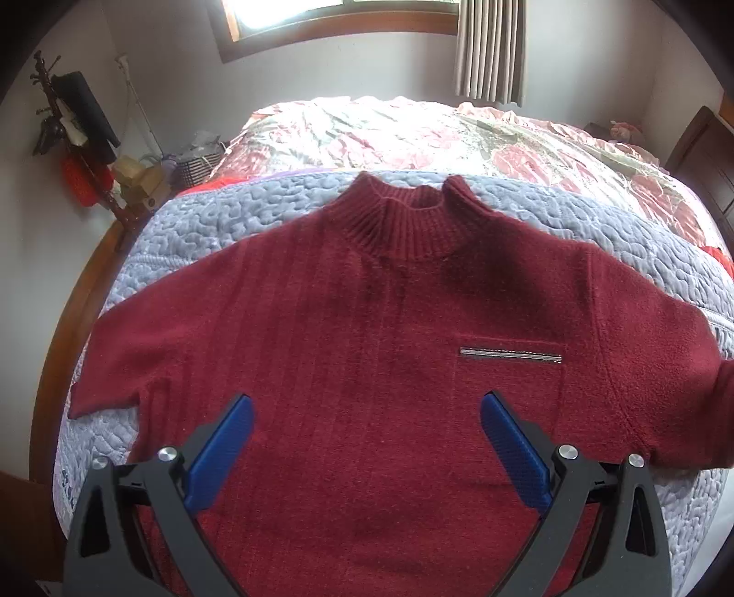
Are the camera and point (504, 318) more than 140mm apart?
Yes.
What distance is point (504, 262) from the camera at, in mm? Answer in a sentence.
I'd estimate 202mm.
Measure point (579, 278) to point (504, 318), straight line. Use mm. Answer in a sentence.
My estimate is 78mm.
How far off is point (325, 325) from whoever took this picture, in mm? Tell me briefly.
Estimated at 229mm.
Range to point (579, 278), in mm? Tell me briefly.
About 183mm.
Depth-wise, point (198, 462) or point (416, 492): which comes first? Answer in a sentence.
That would be point (198, 462).
Camera distance of point (178, 233), in mm? Tell me briefly.
311mm or so.
Length of the straight line joining point (325, 325) and point (416, 492), in mm? Tell me briefly.
Looks like 148mm.
